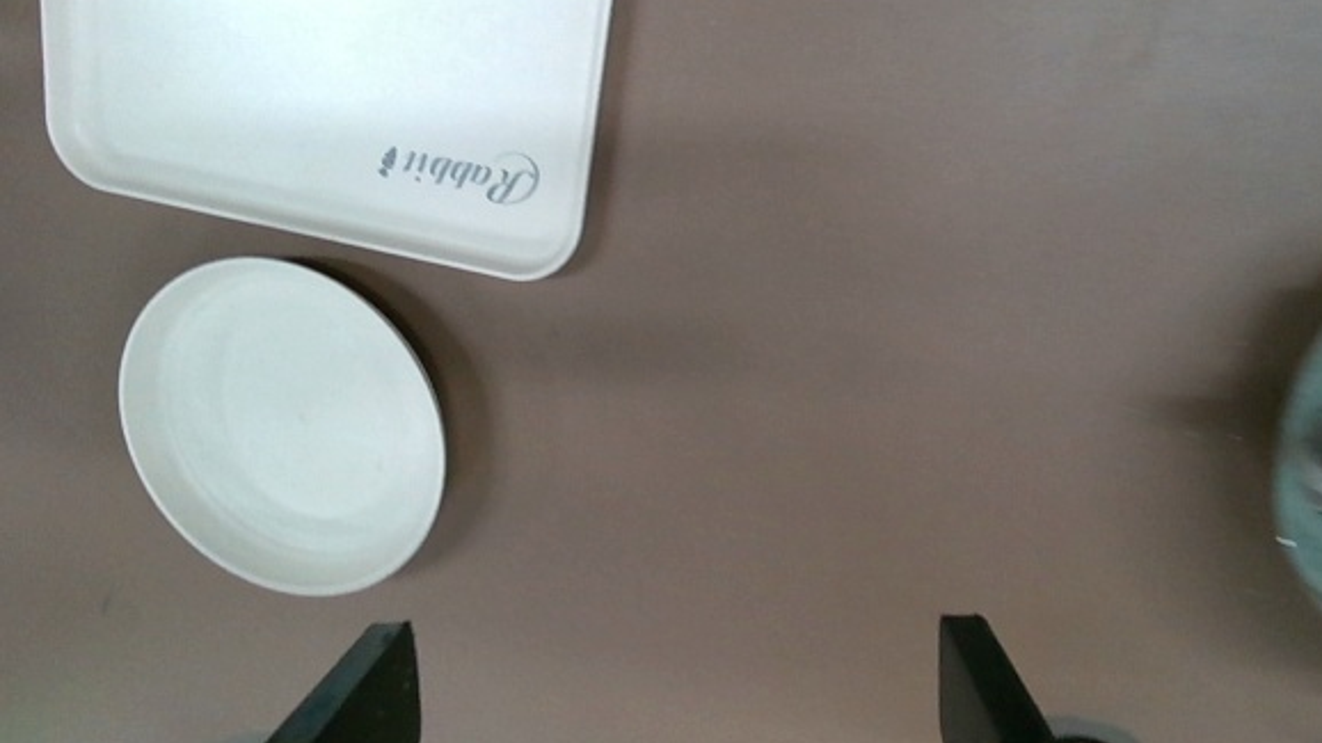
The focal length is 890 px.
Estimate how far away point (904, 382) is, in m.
0.44
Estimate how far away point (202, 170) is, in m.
0.47
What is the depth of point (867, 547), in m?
0.47
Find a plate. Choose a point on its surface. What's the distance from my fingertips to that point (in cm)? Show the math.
Where the fingertips would meet: pixel (679, 634), depth ≈ 16.4 cm
Plate: pixel (282, 424), depth ≈ 50.8 cm
Forward = object depth - fingertip depth = 50.8 - 16.4 = 34.4 cm
Right of the fingertips ≈ -25.2 cm
Down from the fingertips ≈ 0.5 cm
Straight-line distance = sqrt(forward^2 + right^2 + down^2) = sqrt(34.4^2 + (-25.2)^2 + 0.5^2) = 42.6 cm
